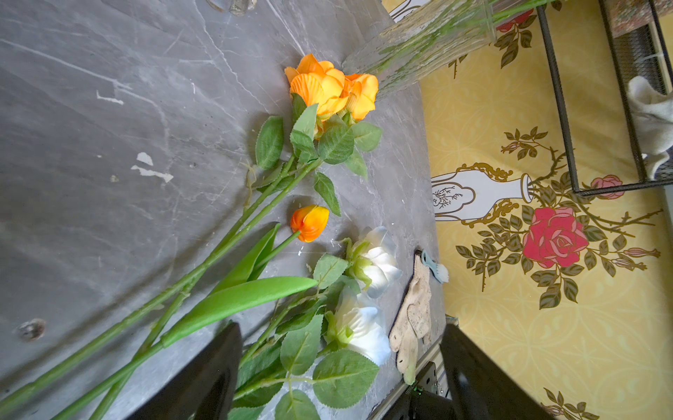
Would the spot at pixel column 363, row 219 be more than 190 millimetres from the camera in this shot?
yes
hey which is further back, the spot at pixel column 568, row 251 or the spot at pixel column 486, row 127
the spot at pixel column 486, row 127
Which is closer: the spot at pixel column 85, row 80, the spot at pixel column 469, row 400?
the spot at pixel column 469, row 400
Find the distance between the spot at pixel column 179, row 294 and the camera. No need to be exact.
161 millimetres
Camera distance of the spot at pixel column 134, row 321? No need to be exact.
147 millimetres
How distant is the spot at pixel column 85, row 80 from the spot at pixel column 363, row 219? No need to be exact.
306 millimetres
